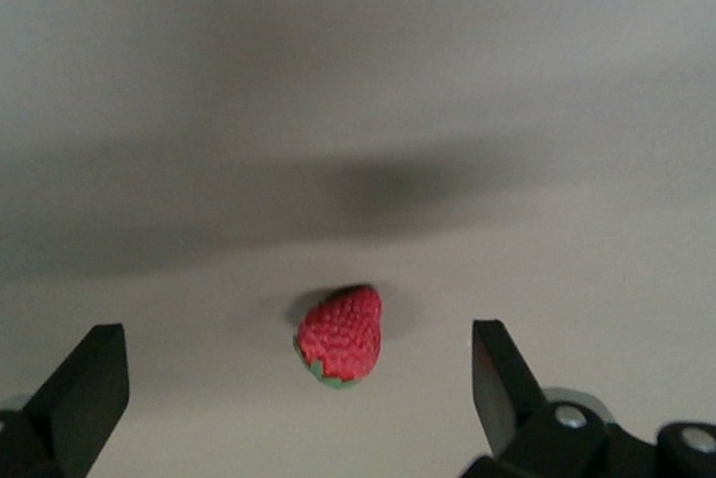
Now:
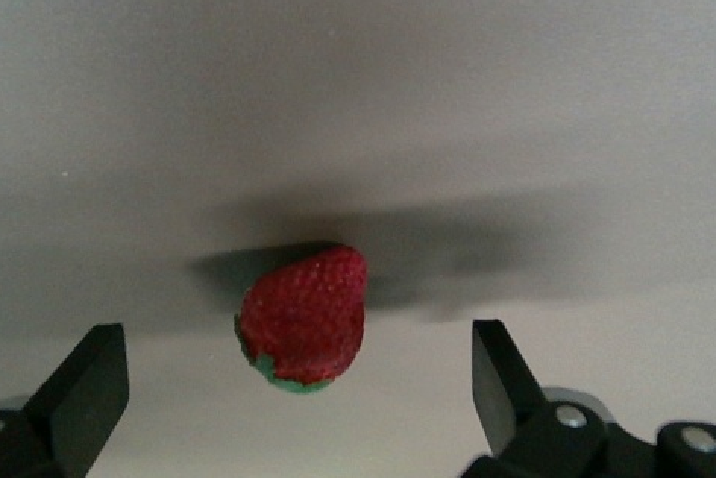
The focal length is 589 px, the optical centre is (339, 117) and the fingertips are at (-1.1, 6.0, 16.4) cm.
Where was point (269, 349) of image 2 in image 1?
[319, 358]
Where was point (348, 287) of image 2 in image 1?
[370, 316]
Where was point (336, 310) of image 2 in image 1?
[362, 332]
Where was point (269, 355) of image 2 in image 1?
[319, 362]
